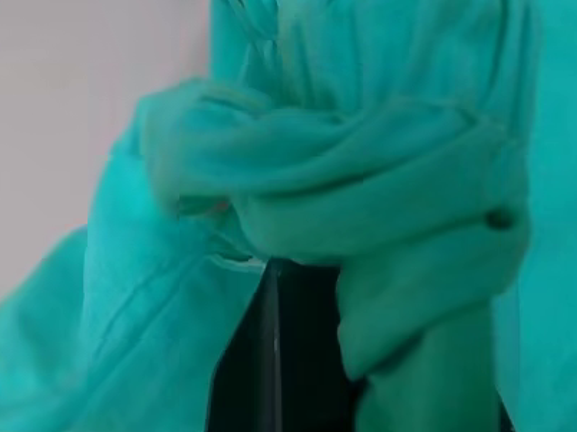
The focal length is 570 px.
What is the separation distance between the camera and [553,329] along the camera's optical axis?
0.174m

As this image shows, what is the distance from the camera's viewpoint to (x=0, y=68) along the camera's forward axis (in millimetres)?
274

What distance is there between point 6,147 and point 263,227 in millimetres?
220

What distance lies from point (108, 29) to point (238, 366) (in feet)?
0.815

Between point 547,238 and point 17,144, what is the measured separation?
0.220 meters

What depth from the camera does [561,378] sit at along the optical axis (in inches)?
6.60

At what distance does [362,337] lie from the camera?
2.51 inches

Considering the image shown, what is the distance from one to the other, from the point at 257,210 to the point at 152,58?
0.210 m

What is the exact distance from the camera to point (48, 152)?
0.244 m

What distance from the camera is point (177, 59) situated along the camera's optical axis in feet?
0.838

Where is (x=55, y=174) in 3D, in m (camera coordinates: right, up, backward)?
(-0.100, 0.018, -0.238)

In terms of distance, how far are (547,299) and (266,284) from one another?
139 millimetres

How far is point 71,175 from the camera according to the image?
236mm

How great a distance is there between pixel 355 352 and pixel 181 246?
0.052 m

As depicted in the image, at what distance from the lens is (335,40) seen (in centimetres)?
7.4

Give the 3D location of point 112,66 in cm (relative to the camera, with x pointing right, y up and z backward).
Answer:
(-8.2, 7.0, -26.1)

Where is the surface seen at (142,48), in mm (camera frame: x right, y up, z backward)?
(-69, 79, -263)

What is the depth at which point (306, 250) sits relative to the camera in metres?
0.068
